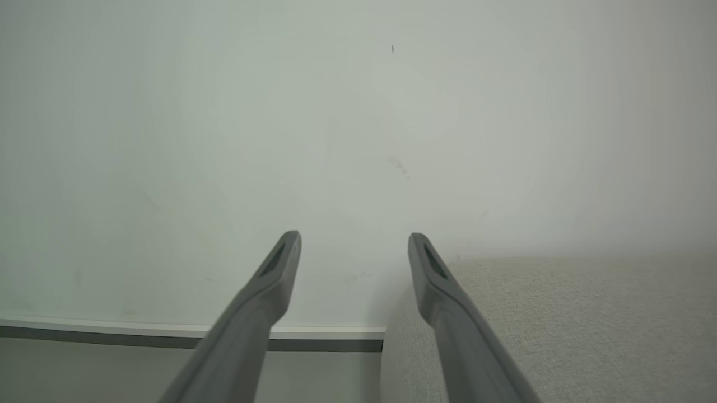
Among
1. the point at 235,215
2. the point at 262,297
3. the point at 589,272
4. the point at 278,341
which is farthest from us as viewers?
the point at 278,341

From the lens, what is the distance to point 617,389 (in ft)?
0.620

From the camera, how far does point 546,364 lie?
217mm

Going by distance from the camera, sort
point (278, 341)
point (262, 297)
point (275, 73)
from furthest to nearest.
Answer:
point (278, 341), point (275, 73), point (262, 297)

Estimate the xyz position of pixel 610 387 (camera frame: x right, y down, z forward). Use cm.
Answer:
(18.7, 12.1, 19.1)

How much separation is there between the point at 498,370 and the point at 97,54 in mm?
564

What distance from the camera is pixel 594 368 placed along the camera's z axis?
0.206 m

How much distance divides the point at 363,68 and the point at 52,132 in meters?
0.492

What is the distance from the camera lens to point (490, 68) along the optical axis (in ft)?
1.234

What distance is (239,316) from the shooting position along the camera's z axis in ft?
0.235

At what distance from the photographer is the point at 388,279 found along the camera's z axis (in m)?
0.540

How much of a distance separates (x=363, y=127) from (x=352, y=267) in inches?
10.17

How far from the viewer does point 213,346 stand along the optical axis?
62 mm

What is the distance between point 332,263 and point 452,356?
46.0cm

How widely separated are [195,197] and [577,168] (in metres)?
0.639

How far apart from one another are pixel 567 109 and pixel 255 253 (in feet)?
1.855

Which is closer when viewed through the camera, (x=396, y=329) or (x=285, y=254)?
(x=285, y=254)

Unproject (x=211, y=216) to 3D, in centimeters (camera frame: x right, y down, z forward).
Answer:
(-25.4, -1.2, 47.2)

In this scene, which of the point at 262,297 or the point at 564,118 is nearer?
the point at 262,297

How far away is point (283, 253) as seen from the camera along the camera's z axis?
95 millimetres

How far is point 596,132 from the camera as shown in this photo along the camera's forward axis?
41.4cm

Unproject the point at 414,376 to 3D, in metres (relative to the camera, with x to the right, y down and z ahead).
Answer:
(0.057, 0.156, 0.277)

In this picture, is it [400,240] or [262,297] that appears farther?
[400,240]
